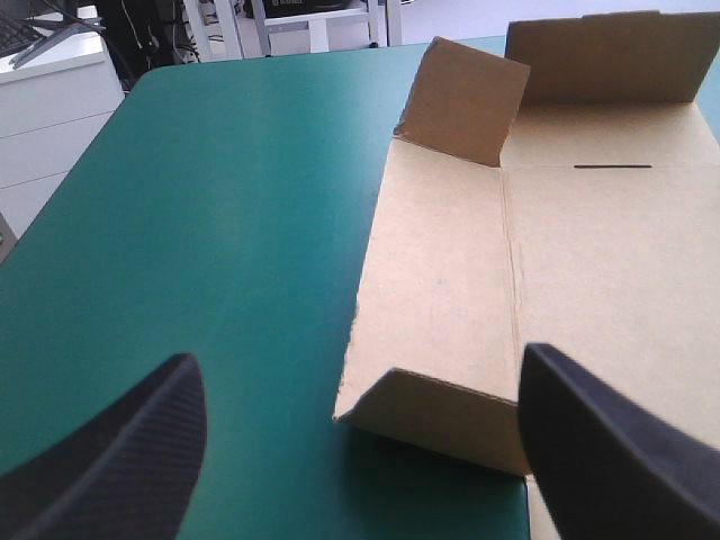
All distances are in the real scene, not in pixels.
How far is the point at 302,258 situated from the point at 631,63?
1.106 ft

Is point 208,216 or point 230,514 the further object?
point 208,216

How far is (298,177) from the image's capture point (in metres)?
0.472

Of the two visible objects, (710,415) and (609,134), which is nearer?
(710,415)

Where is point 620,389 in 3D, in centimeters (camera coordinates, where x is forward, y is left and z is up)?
(28.7, -13.5, -7.6)

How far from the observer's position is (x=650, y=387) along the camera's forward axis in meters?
0.284

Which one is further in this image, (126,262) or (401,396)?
(126,262)

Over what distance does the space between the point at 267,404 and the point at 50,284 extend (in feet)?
0.643

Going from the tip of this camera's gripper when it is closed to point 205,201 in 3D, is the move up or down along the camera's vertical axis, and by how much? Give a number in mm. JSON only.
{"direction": "up", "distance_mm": 64}

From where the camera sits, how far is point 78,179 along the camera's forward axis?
496 millimetres

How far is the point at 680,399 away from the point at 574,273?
3.89 inches

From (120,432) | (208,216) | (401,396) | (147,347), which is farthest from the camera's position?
(208,216)

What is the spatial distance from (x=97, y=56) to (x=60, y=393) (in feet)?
4.122

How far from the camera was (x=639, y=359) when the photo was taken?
30.1 centimetres

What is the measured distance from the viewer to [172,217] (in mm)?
440

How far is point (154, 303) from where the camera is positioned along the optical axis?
1.201 feet

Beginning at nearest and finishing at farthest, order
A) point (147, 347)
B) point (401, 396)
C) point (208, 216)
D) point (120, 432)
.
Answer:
point (120, 432) < point (401, 396) < point (147, 347) < point (208, 216)

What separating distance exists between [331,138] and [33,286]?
270mm

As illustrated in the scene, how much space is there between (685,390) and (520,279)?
0.108 m

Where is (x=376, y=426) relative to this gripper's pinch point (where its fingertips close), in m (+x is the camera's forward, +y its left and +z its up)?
(0.138, -0.008, -0.054)

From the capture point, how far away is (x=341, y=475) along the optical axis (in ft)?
0.871

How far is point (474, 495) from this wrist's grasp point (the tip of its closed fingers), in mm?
166

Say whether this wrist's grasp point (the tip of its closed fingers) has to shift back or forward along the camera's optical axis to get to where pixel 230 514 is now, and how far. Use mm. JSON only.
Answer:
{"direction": "forward", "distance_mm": 135}

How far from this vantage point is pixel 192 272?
1.270 ft

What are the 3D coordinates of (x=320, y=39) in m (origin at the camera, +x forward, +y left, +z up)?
(2.252, 0.143, 0.817)

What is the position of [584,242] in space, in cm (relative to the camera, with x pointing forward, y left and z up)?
(37.7, -15.4, 0.0)

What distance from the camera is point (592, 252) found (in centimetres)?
36.9
